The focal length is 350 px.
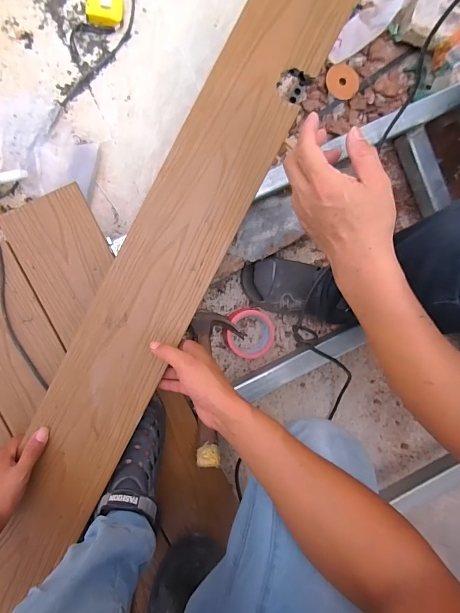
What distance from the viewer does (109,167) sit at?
66.7cm

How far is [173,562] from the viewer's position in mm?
557

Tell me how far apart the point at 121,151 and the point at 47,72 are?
0.651 ft

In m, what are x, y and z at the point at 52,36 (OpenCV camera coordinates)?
(-0.337, -0.507, 0.637)

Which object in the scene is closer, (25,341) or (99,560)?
(99,560)

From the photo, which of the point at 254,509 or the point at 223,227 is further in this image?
the point at 223,227

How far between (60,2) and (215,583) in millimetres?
1018

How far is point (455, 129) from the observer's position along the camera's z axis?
0.755 metres

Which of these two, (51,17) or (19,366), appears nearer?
(19,366)

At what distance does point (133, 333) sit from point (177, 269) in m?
0.113

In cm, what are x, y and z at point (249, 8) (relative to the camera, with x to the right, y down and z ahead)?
(2.3, -41.4, 50.3)

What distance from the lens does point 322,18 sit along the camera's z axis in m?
0.530

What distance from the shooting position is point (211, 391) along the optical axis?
1.329 ft

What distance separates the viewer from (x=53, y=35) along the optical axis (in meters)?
0.638

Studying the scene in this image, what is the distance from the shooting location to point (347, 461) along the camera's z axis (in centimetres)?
41.6

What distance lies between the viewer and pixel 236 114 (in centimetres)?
50.9

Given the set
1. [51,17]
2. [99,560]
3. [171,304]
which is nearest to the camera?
[99,560]

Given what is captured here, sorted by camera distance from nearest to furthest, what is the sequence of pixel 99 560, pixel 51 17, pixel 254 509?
pixel 99 560, pixel 254 509, pixel 51 17

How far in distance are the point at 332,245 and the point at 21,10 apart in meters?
0.740

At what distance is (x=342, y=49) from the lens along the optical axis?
2.413ft

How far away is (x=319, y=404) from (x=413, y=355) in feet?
1.520

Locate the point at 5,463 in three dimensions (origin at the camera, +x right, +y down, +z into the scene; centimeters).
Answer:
(-31.2, 21.8, 44.0)

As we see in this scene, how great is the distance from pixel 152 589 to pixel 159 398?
1.090 feet
